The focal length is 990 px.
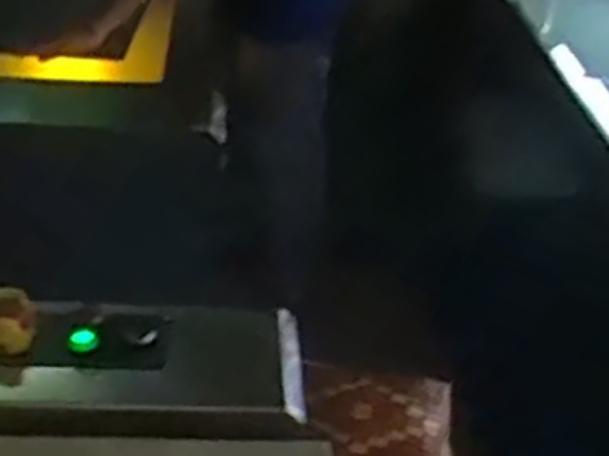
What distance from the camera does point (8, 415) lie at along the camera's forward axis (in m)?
0.86

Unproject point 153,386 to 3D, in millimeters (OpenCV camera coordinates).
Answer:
(-143, 149, 915)

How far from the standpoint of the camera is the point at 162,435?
0.87m

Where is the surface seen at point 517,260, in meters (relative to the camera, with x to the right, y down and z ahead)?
(0.393, 0.063, 1.855)

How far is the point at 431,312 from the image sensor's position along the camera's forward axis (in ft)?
6.81

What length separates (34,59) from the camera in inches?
79.91

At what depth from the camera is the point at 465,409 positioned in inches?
78.56

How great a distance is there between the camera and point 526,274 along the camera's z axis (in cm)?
185.2

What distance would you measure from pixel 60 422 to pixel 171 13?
1.32m

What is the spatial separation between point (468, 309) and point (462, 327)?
0.141 feet

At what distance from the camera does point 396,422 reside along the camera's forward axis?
167.4 cm

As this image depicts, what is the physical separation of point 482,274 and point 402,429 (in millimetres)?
409

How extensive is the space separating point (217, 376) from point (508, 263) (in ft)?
3.43

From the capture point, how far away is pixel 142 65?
6.837 feet

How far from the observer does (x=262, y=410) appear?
34.45 inches

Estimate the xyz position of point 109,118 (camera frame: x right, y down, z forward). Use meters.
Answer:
(-0.299, -0.164, 1.525)

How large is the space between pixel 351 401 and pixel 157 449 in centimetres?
89.9
